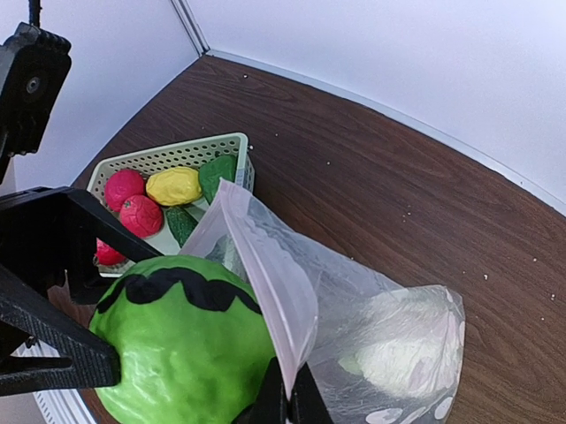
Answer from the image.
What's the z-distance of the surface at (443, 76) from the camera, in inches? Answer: Approximately 14.2 in.
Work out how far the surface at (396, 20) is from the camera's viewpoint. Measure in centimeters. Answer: Roughly 34.1 cm from the viewpoint.
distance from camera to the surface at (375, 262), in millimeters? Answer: Somewhere near 367 mm.
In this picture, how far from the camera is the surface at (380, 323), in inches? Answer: Close to 10.7 in.
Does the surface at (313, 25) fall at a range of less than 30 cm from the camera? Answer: Nope.
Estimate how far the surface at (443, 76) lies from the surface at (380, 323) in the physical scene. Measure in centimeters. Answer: They're about 34.3 cm apart.
